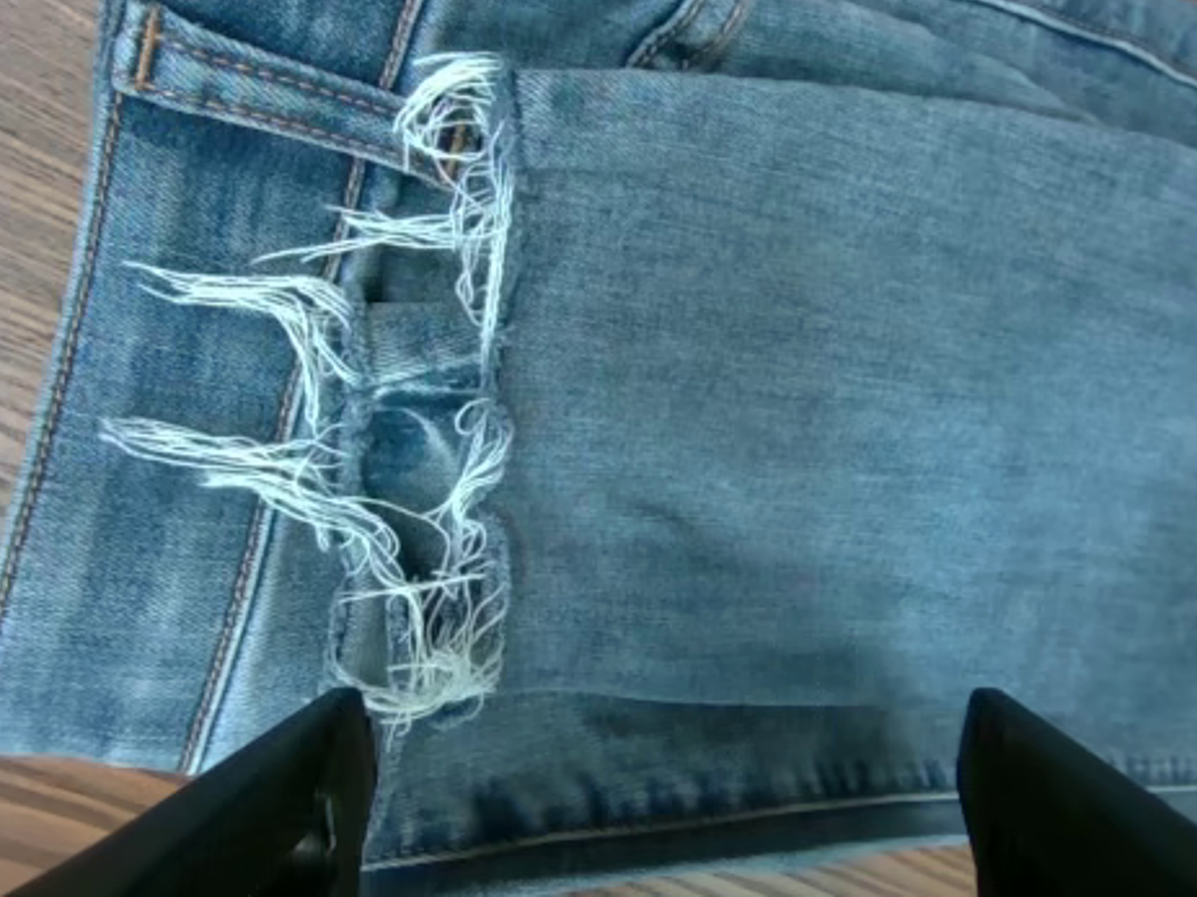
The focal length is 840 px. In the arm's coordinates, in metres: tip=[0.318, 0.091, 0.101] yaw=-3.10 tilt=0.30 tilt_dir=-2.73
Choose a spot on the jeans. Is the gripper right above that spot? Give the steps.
Jeans: at (743, 355)
Going straight down, the gripper lands at: (566, 487)
Error right in the image ≈ 0.037 m
Error up in the image ≈ 0.022 m
Image right, in the arm's axes = (cos(yaw), sin(yaw)) = (cos(-3.10), sin(-3.10)) = (-0.999, -0.042)
Image up, in the arm's axes = (-sin(yaw), cos(yaw)) = (0.042, -0.999)
Move = error right × image right + error up × image up = 0.037 × (-0.999, -0.042) + 0.022 × (0.042, -0.999) = (-0.036, -0.024) m
Goal = tip + move = (0.318, 0.091) + (-0.036, -0.024) = (0.282, 0.067) m
Length of the move = √((-0.036)² + (-0.024)²) = 0.043 m
Lined up (within 0.02 m)? 0.043 ≥ 0.02, so no
